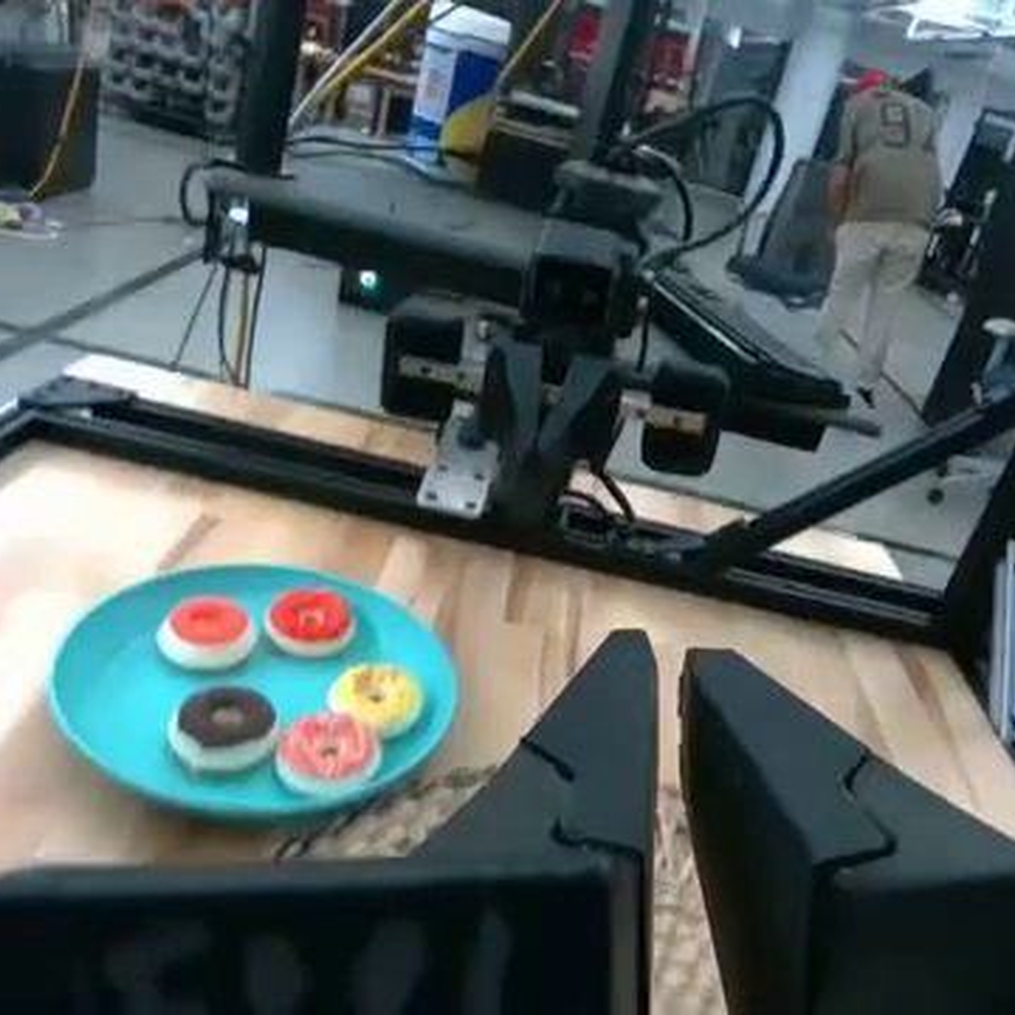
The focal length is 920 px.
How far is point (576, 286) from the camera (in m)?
0.492
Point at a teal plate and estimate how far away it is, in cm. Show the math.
Location: (108, 717)
Edges: (46, 692), (458, 692)
Size in the image = 458 - 46 = 412 px
Physical size ≈ 19.5 cm
Distance = focal length × physical size / size in the image = 920 × 19.5 / 412 = 43.5 cm
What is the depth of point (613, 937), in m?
0.036
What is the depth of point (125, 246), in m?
3.929
